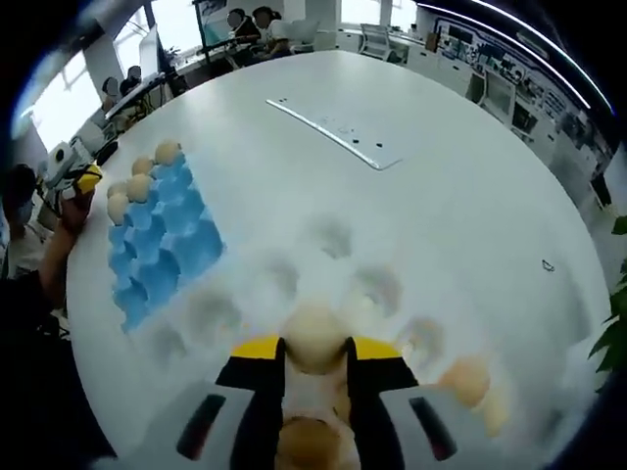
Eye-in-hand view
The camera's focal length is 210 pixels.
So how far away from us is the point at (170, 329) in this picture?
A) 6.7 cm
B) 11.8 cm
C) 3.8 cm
B)

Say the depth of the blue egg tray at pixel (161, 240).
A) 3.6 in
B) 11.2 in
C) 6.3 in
C)

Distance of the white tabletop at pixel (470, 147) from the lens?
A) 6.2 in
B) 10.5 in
B)

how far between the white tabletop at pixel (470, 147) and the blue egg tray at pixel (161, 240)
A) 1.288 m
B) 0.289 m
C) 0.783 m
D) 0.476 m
D)

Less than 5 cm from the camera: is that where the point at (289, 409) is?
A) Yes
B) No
B)

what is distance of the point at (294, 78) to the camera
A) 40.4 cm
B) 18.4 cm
A)

